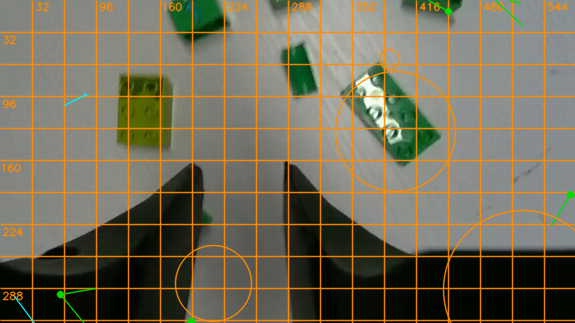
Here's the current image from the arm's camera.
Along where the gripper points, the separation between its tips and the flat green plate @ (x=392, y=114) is 104 mm.
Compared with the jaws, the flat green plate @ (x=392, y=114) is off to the right.
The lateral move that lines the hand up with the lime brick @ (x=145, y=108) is 70 mm to the left.
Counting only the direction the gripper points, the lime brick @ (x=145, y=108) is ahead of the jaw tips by 108 mm.
